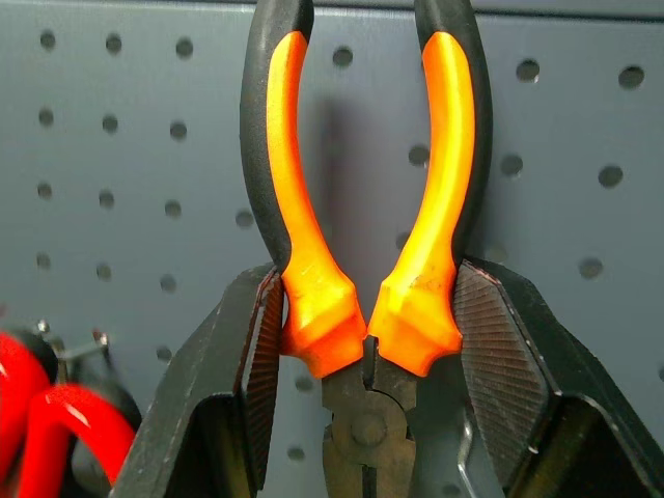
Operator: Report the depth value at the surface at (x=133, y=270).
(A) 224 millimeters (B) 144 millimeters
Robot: (B)
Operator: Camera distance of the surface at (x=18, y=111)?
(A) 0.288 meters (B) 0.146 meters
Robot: (B)
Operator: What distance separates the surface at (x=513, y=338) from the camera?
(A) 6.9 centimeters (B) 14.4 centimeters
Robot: (A)
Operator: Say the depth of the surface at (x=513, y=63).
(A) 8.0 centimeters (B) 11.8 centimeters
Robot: (B)
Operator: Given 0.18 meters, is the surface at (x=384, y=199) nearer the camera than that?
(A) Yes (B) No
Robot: (A)
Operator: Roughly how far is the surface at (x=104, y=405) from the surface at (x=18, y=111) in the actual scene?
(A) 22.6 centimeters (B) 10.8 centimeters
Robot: (B)
